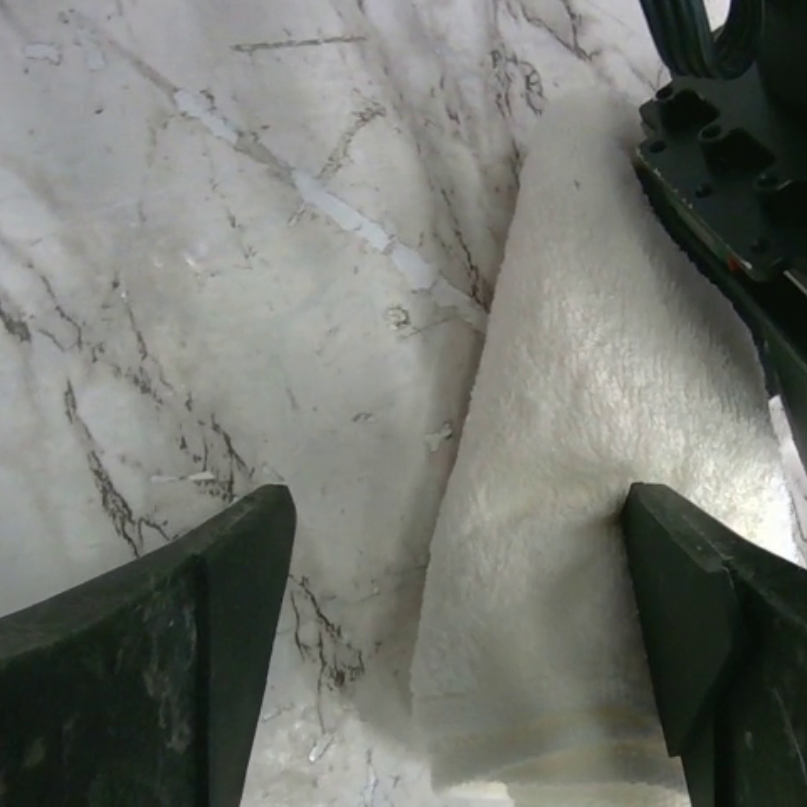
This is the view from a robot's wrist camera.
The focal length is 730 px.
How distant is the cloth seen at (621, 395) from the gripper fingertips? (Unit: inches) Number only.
1.6
